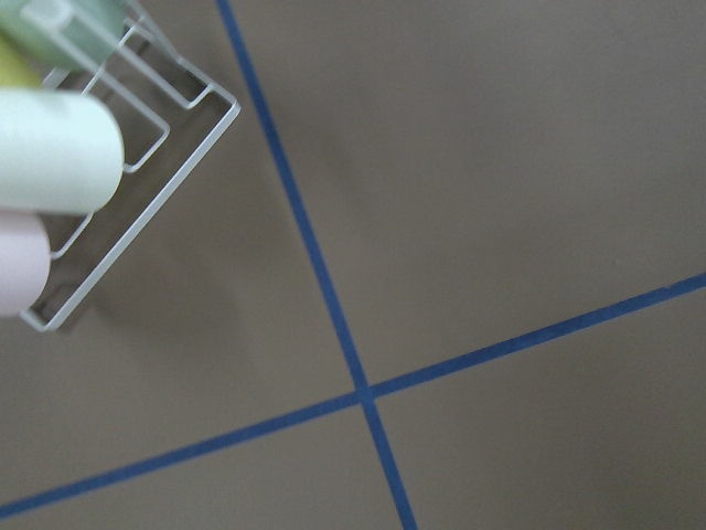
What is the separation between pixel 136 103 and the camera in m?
0.39

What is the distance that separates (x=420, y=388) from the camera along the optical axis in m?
0.37

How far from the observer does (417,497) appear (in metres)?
0.36

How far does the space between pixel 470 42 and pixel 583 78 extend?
0.09 meters

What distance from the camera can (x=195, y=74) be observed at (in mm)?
394

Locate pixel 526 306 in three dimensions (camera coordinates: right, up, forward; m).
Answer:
(0.125, -0.028, 0.372)

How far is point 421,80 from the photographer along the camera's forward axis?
390 millimetres

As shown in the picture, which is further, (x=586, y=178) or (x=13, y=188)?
(x=586, y=178)

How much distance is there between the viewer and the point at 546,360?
0.37 m

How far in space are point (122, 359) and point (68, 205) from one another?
0.14 meters

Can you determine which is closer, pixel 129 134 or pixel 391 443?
pixel 391 443

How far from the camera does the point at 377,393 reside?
1.214 feet

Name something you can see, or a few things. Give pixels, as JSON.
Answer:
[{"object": "wire rack", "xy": [163, 195]}]

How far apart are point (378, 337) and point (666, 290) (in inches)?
8.29

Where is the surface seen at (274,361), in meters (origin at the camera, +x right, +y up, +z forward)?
(-0.058, -0.068, 0.375)

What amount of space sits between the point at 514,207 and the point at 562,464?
18.7cm

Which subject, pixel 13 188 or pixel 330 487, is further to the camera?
pixel 330 487

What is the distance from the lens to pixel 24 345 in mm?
381
